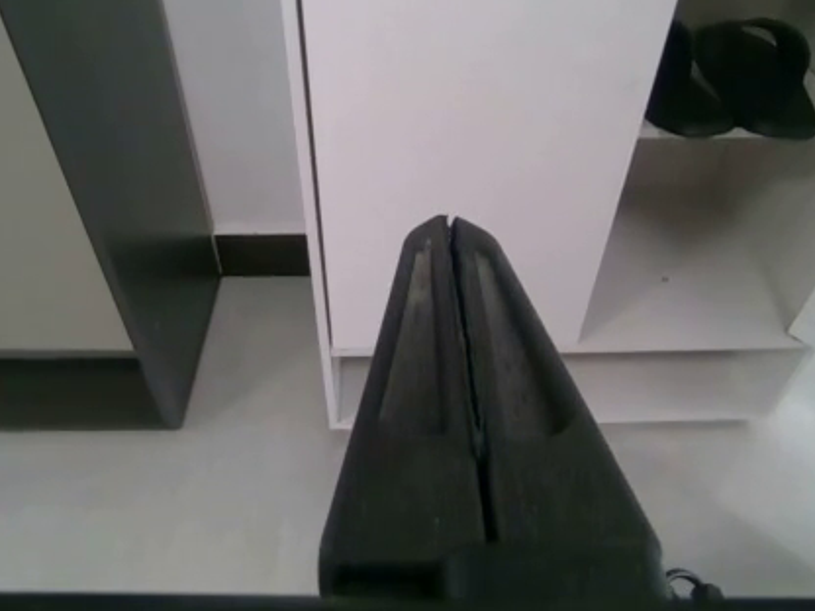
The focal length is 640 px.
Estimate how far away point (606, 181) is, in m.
0.514
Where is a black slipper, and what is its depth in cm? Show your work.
Location: (749, 51)
Edges: (714, 88), (803, 75)
Span in pixels = √((803 - 714)² + (88 - 75)²) = 90 px
Actual span ≈ 8.4 cm
Depth = focal length · actual span / span in pixels = 640 · 8.4 / 90 = 59.7 cm
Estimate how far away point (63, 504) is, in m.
0.678
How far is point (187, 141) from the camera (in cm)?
77.8
